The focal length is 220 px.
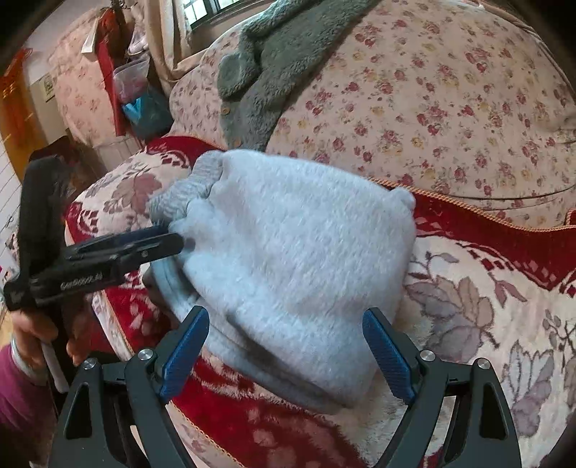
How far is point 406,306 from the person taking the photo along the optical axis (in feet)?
0.69

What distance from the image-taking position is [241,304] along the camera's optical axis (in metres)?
0.13

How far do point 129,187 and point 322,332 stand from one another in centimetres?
61.2

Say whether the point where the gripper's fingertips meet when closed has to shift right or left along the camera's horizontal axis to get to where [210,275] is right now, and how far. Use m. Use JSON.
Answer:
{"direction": "left", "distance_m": 0.055}

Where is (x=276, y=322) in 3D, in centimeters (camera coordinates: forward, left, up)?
(12.5, 0.5, -4.4)

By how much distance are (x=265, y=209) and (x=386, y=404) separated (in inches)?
8.00

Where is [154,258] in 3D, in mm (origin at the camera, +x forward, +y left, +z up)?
(150, 101, -8)

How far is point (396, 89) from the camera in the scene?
320 millimetres

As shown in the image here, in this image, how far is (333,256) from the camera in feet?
0.49

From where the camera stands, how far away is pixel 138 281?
324 millimetres

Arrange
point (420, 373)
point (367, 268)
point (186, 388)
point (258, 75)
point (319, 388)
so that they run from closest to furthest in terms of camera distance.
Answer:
point (420, 373) < point (319, 388) < point (367, 268) < point (186, 388) < point (258, 75)

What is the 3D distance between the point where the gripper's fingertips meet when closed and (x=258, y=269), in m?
0.04

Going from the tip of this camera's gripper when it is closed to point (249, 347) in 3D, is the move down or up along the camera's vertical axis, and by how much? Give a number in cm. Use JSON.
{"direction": "down", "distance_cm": 3.0}

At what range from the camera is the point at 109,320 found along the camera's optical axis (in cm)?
30.6

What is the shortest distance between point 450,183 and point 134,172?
79.6cm

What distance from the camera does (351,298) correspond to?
0.447ft

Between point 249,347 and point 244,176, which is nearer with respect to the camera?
point 249,347

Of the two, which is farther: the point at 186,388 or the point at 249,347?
the point at 186,388

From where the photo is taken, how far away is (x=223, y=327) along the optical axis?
144mm

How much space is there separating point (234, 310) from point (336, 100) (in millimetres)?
473

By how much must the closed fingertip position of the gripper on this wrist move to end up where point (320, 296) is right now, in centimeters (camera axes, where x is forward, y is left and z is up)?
(0.4, -2.1, 0.7)

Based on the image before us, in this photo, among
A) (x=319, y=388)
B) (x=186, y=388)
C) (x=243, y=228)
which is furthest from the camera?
(x=186, y=388)

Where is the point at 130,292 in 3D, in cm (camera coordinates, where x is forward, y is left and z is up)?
(31.1, 26.7, -7.7)

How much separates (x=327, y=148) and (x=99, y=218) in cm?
58.3

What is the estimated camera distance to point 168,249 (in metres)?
0.16

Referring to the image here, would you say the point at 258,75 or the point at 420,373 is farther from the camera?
the point at 258,75

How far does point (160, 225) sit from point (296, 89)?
0.47 metres
